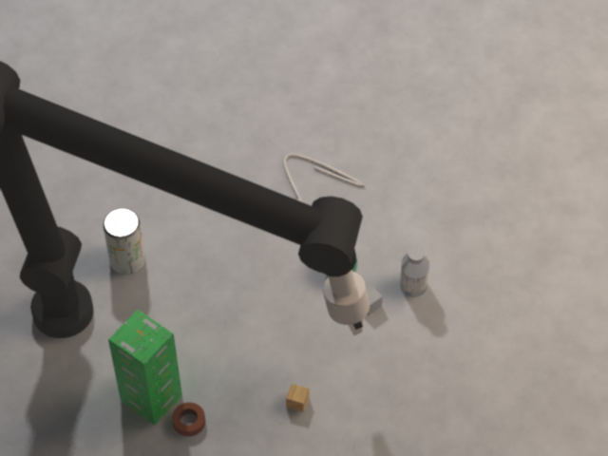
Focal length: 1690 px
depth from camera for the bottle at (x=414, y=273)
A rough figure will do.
About 3.0 m.
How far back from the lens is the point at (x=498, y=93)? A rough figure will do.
Depth: 3.3 m.
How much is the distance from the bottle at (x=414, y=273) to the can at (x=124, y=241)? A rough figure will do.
~0.5 m
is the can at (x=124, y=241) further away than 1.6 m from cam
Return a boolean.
true
